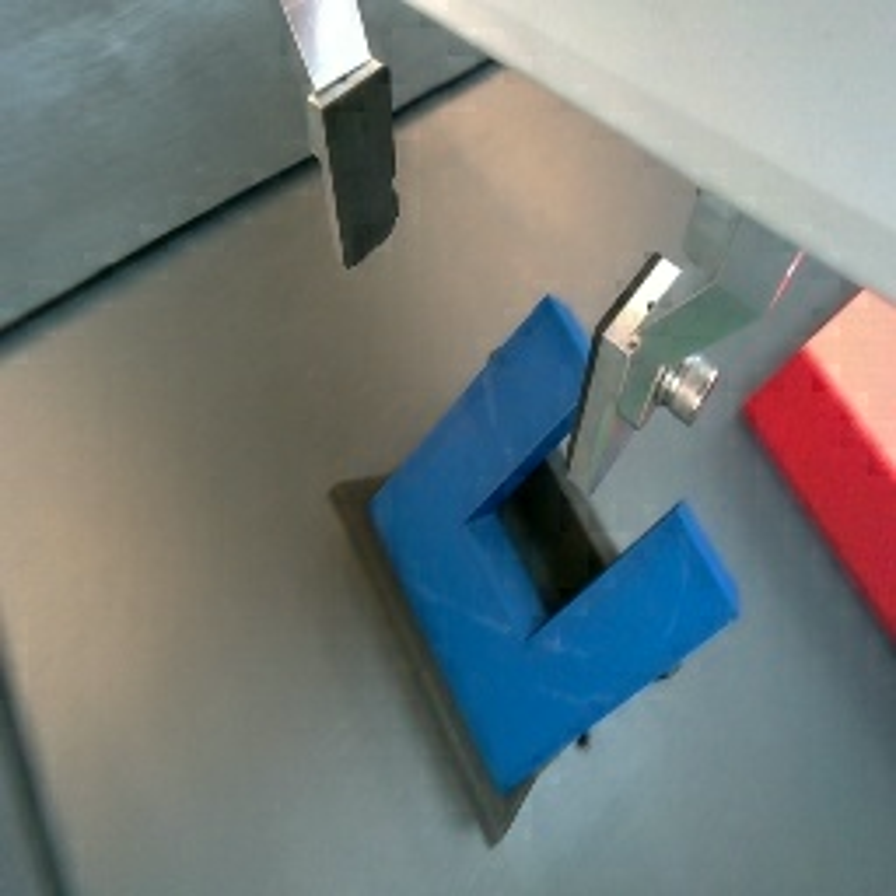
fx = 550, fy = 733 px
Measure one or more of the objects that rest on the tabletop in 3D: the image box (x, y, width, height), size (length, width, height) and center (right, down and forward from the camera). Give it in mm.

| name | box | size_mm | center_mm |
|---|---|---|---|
| blue U-shaped block | [371, 298, 367, 496] | [100, 80, 93] | [27, 34, 214] |

